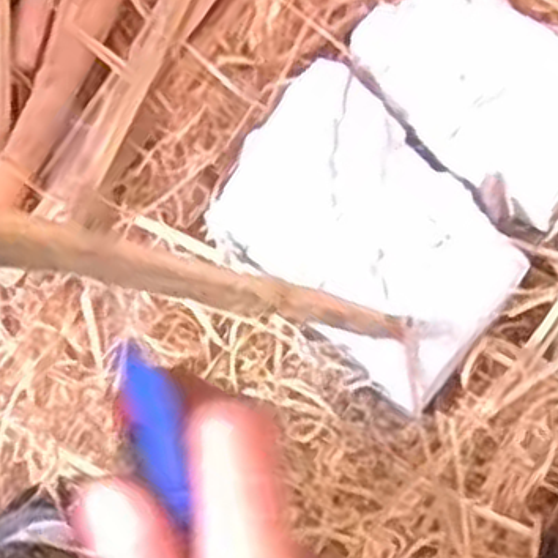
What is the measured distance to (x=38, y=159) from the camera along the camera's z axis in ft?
2.488

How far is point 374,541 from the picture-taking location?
68.0cm

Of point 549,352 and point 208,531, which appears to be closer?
point 208,531

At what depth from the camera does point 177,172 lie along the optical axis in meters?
0.752

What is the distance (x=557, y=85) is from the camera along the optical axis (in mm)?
703

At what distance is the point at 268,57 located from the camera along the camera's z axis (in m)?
0.795

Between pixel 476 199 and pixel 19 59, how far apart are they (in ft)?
1.142

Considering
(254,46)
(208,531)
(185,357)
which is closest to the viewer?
(208,531)

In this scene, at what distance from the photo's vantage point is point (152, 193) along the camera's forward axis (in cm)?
75.0

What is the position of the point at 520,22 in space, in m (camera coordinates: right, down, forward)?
(0.169, -0.179, 0.744)

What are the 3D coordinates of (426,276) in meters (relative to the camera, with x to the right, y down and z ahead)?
(0.093, -0.002, 0.675)

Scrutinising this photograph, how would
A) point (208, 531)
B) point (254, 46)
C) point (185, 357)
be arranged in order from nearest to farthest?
point (208, 531) → point (185, 357) → point (254, 46)

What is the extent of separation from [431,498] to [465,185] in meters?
0.205

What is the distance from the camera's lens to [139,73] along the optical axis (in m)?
0.761

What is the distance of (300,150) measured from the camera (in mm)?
709

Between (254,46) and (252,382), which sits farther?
(254,46)

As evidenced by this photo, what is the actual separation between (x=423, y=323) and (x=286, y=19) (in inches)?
11.36

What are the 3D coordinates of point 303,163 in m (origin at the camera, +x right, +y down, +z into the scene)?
(0.016, -0.076, 0.705)

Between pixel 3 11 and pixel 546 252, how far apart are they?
431 mm

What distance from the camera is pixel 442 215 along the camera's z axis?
693 mm

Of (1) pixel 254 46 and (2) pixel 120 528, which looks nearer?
(2) pixel 120 528

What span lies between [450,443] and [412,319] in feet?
0.277

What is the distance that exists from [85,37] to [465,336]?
363 millimetres
